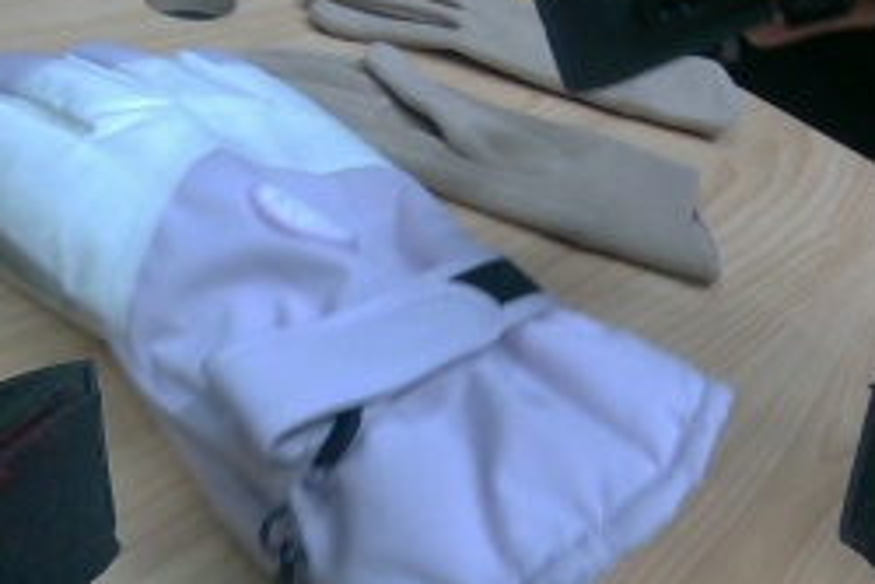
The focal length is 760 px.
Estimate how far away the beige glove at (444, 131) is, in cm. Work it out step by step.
Actual size ≈ 23.5 cm
Endpoints: (251, 54), (709, 239)
Size in the image = √((709 - 251)² + (239 - 54)²) = 494 px
Distance = focal length × actual size / size in the image = 760 × 23.5 / 494 = 36.2 cm
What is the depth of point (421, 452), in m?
0.160
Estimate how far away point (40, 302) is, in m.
0.255
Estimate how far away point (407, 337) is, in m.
0.173
